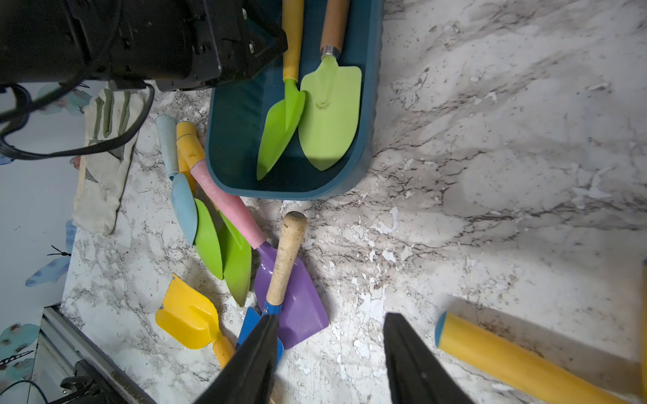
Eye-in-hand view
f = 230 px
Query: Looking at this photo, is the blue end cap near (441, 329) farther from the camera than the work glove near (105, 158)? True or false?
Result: False
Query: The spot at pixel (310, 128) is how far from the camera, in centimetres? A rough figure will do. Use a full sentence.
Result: The distance from the camera to the spot at pixel (310, 128) is 24 centimetres.
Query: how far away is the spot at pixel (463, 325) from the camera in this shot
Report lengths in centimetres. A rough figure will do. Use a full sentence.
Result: The spot at pixel (463, 325) lies at roughly 16 centimetres from the camera.
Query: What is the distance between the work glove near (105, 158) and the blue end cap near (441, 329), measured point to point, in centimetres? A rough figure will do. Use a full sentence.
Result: The distance of the work glove near (105, 158) from the blue end cap near (441, 329) is about 56 centimetres.
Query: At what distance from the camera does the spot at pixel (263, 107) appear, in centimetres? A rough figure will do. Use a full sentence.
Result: The range from the camera to the spot at pixel (263, 107) is 27 centimetres.
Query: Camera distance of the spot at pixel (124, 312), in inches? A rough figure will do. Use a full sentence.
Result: The range from the camera to the spot at pixel (124, 312) is 15 inches.
